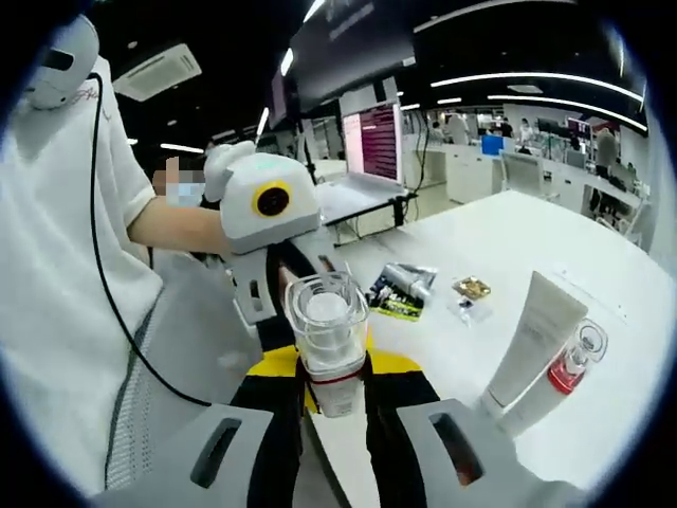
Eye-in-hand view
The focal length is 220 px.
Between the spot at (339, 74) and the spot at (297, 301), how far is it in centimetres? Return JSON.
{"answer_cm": 65.7}
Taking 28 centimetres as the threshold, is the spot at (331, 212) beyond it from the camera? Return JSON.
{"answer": true}
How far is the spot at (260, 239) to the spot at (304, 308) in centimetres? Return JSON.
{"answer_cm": 10.2}
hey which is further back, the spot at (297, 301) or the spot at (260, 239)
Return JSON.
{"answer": "spot at (260, 239)"}
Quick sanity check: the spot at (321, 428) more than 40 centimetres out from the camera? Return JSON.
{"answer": false}
